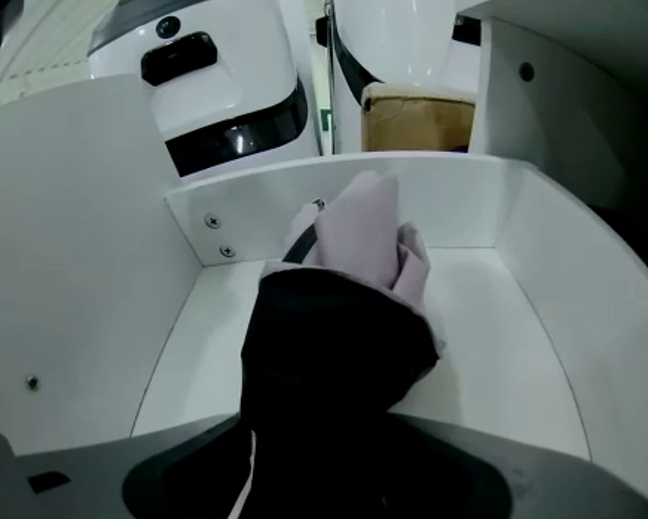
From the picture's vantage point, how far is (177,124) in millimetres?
462

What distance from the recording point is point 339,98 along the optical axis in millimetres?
645

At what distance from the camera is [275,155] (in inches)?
22.18

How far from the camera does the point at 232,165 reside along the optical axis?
509mm

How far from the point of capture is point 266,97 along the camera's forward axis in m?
0.498

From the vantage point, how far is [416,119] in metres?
0.262

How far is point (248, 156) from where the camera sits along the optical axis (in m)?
0.522

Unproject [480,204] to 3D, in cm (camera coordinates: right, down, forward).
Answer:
(13.9, -5.3, 18.2)

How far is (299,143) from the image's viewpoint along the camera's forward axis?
0.602 metres

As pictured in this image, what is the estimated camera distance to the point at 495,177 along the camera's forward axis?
0.173m
